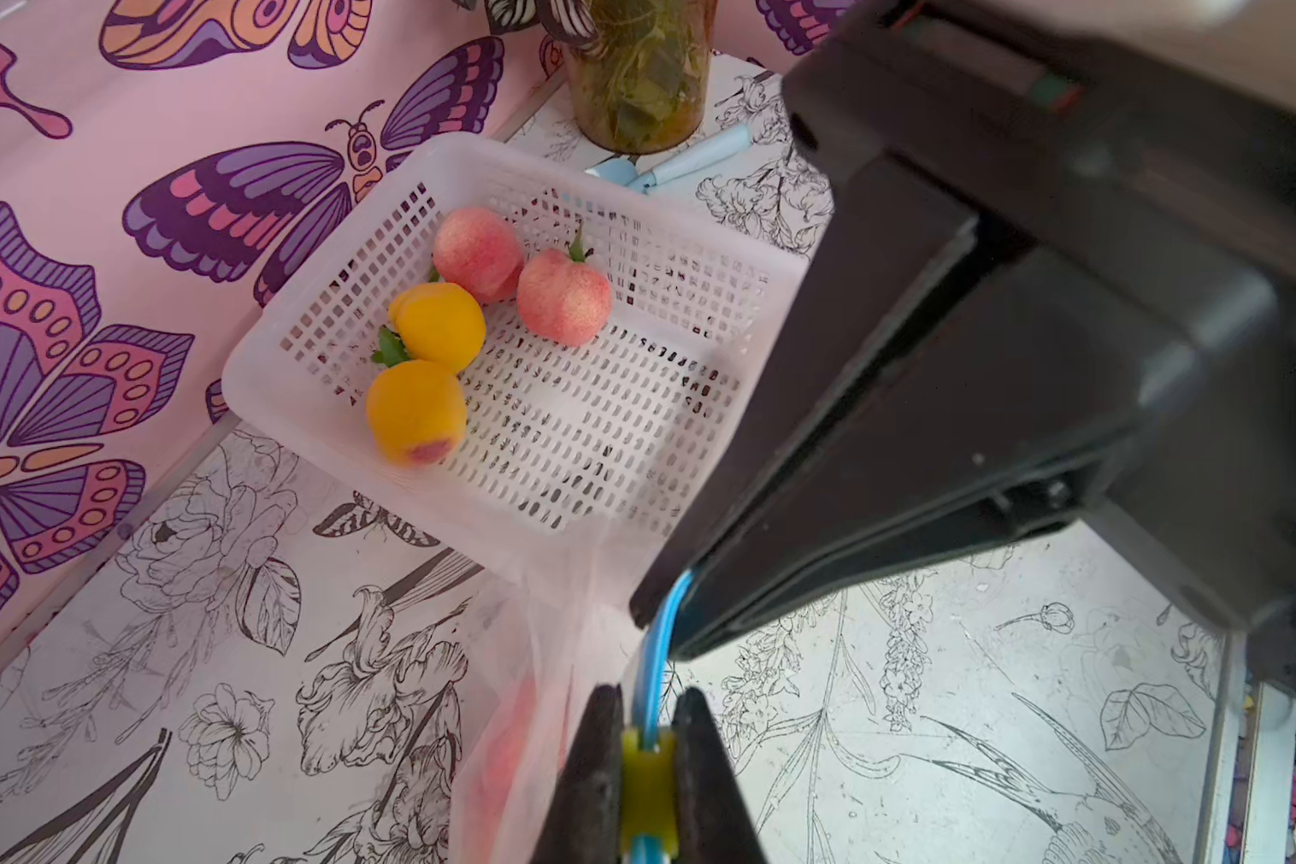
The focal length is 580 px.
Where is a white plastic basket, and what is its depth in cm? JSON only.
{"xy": [600, 428], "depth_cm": 46.3}
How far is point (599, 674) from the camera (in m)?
0.34
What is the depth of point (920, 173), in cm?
8.1
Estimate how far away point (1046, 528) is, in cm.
10.4
